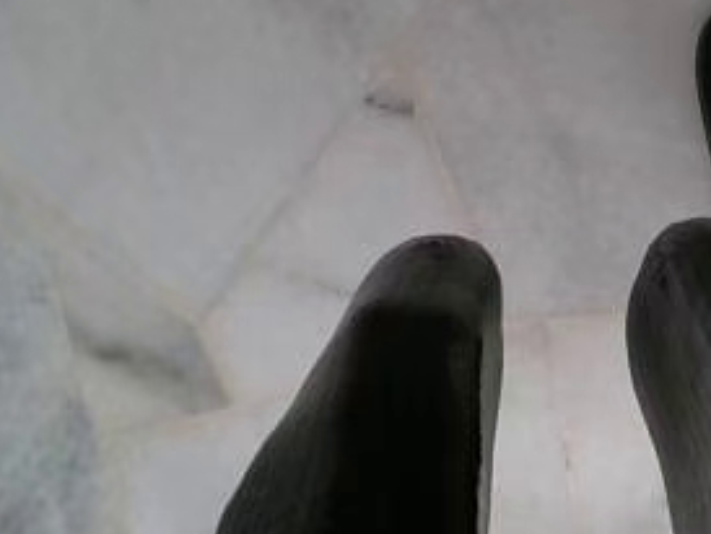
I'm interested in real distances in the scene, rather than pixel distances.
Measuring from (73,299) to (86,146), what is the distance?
0.346 ft

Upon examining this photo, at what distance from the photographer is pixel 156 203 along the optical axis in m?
0.711

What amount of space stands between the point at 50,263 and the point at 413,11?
30.2cm

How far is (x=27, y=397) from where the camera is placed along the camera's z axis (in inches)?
30.36

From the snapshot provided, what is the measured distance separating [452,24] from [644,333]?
21.90 inches

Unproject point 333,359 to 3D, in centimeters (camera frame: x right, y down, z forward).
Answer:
(-0.1, 0.6, 7.7)

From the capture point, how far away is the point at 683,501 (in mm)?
83

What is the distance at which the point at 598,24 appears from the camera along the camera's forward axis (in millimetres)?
605

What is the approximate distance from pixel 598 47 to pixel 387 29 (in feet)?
0.420

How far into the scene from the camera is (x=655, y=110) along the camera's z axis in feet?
1.991

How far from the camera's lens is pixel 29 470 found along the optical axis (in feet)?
2.569

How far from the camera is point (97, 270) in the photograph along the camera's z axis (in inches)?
28.91

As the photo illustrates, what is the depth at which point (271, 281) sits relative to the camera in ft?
2.295

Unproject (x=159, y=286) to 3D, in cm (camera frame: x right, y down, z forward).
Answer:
(-12.7, 1.2, 72.4)

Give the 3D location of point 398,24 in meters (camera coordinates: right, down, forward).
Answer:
(0.027, -0.148, 0.638)

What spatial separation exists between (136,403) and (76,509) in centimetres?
9.5

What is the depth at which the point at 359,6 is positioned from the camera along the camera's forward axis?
642mm

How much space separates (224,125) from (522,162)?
7.57 inches
